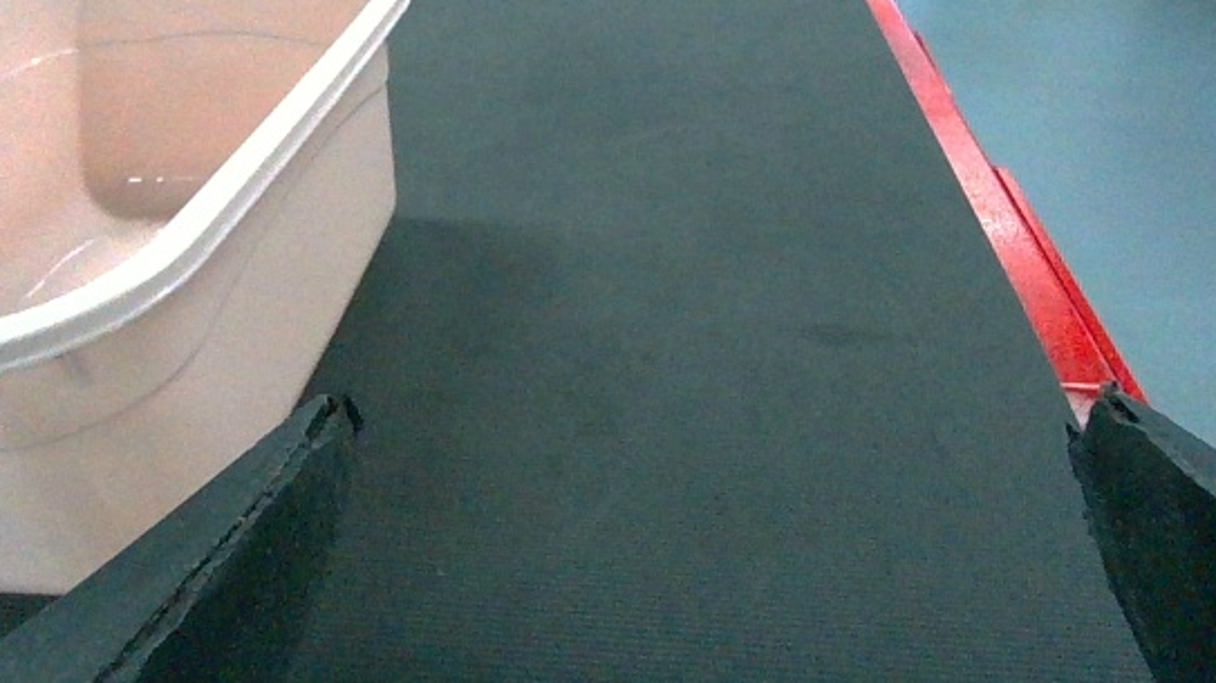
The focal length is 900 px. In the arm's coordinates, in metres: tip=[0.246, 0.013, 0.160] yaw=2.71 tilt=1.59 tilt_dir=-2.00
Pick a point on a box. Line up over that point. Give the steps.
Box: at (169, 265)
Where the gripper would land: below the picture
Gap right in the picture ≈ -0.138 m
Gap up in the picture ≈ 0.131 m
Picture right, in the arm's axes = (cos(yaw), sin(yaw)) = (cos(2.71), sin(2.71)) = (-0.908, 0.418)
Picture up, in the arm's axes = (-sin(yaw), cos(yaw)) = (-0.418, -0.908)
Move = gap right × picture right + gap up × picture up = -0.138 × (-0.908, 0.418) + 0.131 × (-0.418, -0.908) = (0.071, -0.177) m
Target = tip + move = (0.246, 0.013) + (0.071, -0.177) = (0.317, -0.164) m
Length of the move = √(0.071² + (-0.177)²) = 0.191 m
Already lined up (within 0.02 m)? 0.191 ≥ 0.02, so no
